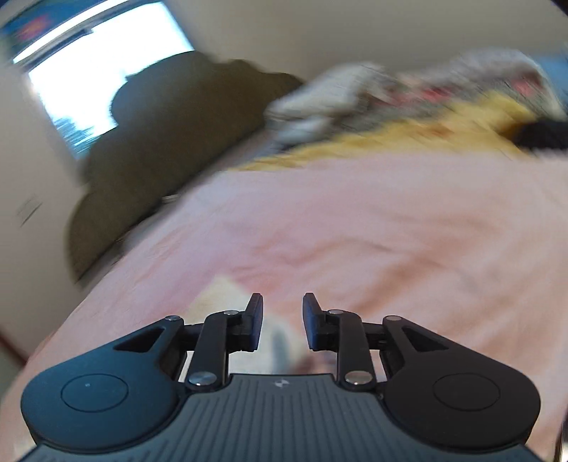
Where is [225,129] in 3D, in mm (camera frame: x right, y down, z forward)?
(-377, -711, 1579)

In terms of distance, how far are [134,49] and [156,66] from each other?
26.9 cm

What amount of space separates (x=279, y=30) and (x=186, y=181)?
4.828 ft

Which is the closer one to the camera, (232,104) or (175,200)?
(175,200)

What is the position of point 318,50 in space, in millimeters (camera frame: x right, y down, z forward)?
(265, -1465, 1677)

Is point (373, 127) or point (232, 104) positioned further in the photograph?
point (232, 104)

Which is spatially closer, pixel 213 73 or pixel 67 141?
pixel 67 141

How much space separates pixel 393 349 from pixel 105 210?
1.55 metres

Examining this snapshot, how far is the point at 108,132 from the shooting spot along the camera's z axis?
1.18m

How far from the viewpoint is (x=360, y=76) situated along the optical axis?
2.562ft

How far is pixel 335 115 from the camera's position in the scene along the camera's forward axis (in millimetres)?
750

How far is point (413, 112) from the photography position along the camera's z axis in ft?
1.89

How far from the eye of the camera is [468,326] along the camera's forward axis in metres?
0.13

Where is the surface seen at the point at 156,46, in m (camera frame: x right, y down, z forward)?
(-0.857, -1.306, 1.290)

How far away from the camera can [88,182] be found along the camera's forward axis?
1.16m

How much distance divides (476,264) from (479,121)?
0.31m

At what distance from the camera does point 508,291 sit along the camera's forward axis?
0.13 m

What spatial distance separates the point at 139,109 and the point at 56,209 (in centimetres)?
74.7

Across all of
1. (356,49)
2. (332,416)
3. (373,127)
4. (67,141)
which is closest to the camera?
(332,416)

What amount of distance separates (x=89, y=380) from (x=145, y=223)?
1.34m

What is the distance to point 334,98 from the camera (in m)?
0.75

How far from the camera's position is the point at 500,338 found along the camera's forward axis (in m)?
0.11

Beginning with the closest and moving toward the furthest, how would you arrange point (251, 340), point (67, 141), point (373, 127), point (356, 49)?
point (251, 340), point (373, 127), point (67, 141), point (356, 49)
